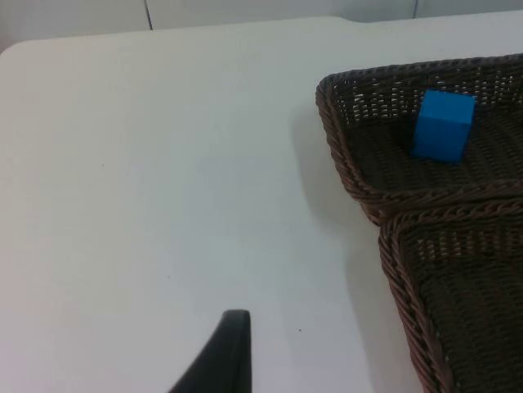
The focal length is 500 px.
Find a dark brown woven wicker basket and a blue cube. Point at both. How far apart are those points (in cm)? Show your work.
Dark brown woven wicker basket: at (369, 106), depth ≈ 55.6 cm
Blue cube: at (444, 123), depth ≈ 49.0 cm
Offset across the image ≈ 6.5 cm
Depth offset = 55.6 - 49.0 = 6.6 cm
Distance = √(offset across the image² + depth offset²) = √(6.5² + 6.6²) = 9.3 cm
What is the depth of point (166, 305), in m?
0.44
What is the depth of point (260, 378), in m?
0.40
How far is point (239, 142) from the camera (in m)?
0.58
